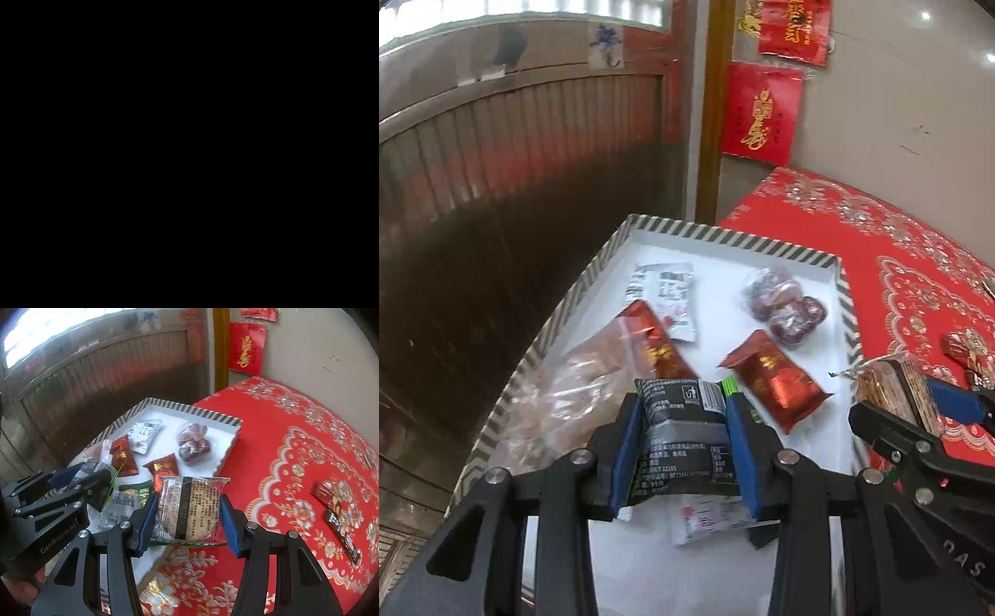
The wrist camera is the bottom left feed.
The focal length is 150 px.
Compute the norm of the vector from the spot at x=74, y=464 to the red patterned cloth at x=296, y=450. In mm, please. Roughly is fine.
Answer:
390
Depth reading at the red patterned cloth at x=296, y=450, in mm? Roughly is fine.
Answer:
230
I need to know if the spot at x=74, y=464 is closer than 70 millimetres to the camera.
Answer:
No
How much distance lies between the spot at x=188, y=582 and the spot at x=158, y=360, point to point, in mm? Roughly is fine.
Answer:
571
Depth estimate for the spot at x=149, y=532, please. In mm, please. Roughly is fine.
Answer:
83
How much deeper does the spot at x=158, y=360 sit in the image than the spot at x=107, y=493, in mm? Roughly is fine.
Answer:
267
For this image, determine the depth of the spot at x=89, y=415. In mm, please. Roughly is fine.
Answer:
348
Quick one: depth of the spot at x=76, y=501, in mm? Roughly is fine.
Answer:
84
